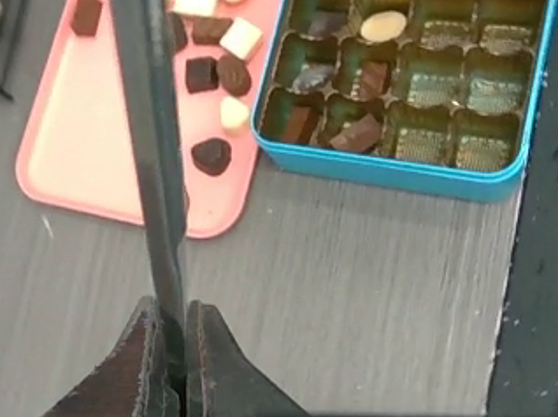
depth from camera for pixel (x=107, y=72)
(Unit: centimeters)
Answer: approx. 60.3 cm
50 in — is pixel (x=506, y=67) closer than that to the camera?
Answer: yes
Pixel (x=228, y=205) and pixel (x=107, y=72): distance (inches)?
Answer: approx. 6.9 in
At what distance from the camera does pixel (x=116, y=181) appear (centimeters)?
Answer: approx. 57.4 cm
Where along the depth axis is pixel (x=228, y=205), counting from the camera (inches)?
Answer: approx. 21.3 in
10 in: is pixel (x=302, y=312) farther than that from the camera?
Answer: yes
